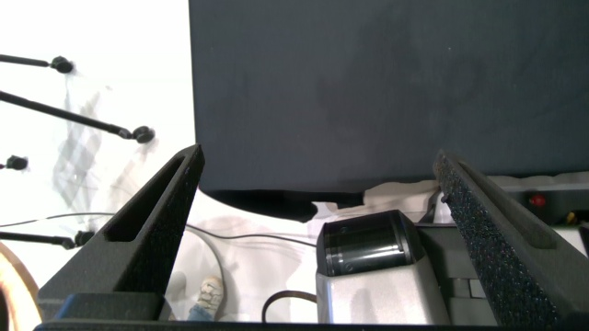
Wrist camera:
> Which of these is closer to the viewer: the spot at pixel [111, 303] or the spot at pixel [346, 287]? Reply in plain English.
Weighing the spot at pixel [111, 303] against the spot at pixel [346, 287] for camera distance, the nearer is the spot at pixel [111, 303].
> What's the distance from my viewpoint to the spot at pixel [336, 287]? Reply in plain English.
Seen from the camera, the spot at pixel [336, 287] lies at a depth of 24 cm.
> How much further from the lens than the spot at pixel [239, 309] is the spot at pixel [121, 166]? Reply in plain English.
From the camera, the spot at pixel [121, 166] is more distant than the spot at pixel [239, 309] by 25 cm.
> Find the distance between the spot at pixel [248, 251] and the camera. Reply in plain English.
The spot at pixel [248, 251] appears at a camera distance of 126 cm.
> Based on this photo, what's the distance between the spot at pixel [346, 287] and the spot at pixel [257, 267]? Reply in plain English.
Between the spot at pixel [346, 287] and the spot at pixel [257, 267], the distance is 108 cm.
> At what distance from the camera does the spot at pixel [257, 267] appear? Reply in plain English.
The spot at pixel [257, 267] appears at a camera distance of 125 cm.
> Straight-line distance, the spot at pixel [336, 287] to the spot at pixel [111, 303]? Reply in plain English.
Going straight from the spot at pixel [336, 287] to the spot at pixel [111, 303] covers 20 cm.
